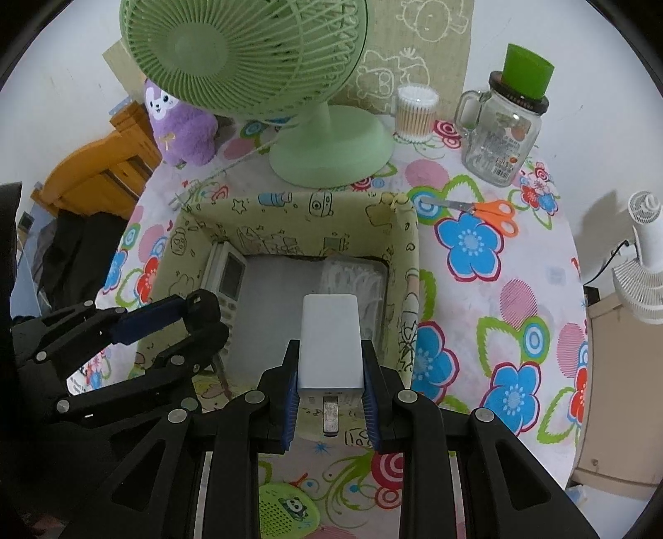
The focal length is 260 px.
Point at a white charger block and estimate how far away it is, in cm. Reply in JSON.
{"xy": [330, 344], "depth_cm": 10.0}
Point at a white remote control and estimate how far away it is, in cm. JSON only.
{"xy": [226, 282], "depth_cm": 22.6}
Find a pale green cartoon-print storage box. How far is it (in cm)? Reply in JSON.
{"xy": [298, 216], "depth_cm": 18.5}
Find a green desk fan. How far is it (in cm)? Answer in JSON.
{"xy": [290, 83], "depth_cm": 13.7}
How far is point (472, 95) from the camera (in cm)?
20.2
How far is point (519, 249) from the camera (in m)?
0.23
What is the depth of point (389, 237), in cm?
19.4
